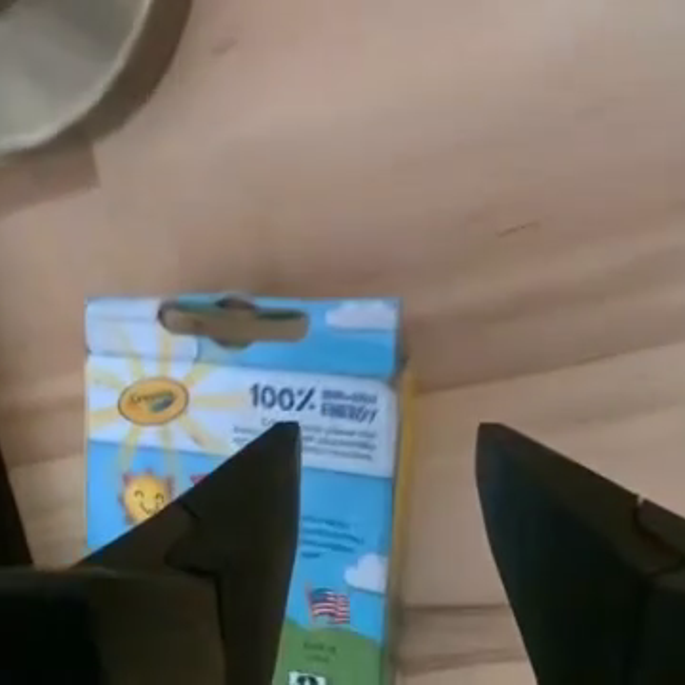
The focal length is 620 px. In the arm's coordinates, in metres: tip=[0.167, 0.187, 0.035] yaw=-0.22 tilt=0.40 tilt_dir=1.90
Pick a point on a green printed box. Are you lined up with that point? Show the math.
Green printed box: pixel (341, 516)
Going straight down, the gripper lands at: (402, 442)
Offset right in the picture ≈ -0.013 m
Offset up in the picture ≈ -0.015 m
Picture right, in the arm's axes = (cos(yaw), sin(yaw)) = (cos(-0.22), sin(-0.22)) = (0.976, -0.218)
Picture up, in the arm's axes = (-sin(yaw), cos(yaw)) = (0.218, 0.976)
Move = offset right × picture right + offset up × picture up = -0.013 × (0.976, -0.218) + (-0.015) × (0.218, 0.976) = (-0.016, -0.012) m
Target = tip + move = (0.167, 0.187) + (-0.016, -0.012) = (0.151, 0.175) m
Distance to move = √((-0.016)² + (-0.012)²) = 0.02000 m
Lined up (within 0.02 m)? 0.02000 ≥ 0.02, so no
